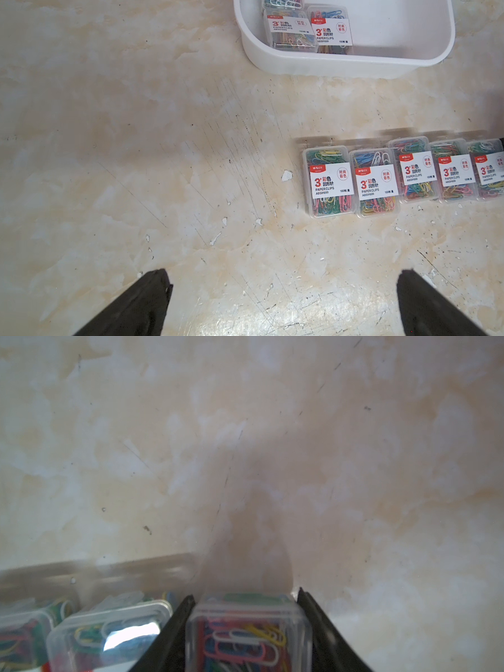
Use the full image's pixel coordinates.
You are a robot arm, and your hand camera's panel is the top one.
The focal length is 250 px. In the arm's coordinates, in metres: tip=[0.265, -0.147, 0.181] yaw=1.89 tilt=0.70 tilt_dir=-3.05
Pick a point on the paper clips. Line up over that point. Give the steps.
Paper clips: pixel (415, 176)
Going straight down, the gripper lands at: (246, 235)
Offset right in the picture ~ 0.182 m
Offset up in the picture ~ 0.057 m
Picture right, in the arm's axes = (cos(yaw), sin(yaw)) = (cos(1.89), sin(1.89)) = (-0.314, 0.949)
Picture up, in the arm's axes = (-sin(yaw), cos(yaw)) = (-0.949, -0.314)
Move = offset right * picture right + offset up * picture up = 0.182 * (-0.314, 0.949) + 0.057 * (-0.949, -0.314) = (-0.111, 0.155) m
Target = tip + move = (0.265, -0.147) + (-0.111, 0.155) = (0.154, 0.008) m
Length of the move = sqrt((-0.111)**2 + 0.155**2) = 0.191 m
Already lined up (within 0.02 m)? 0.191 >= 0.02, so no
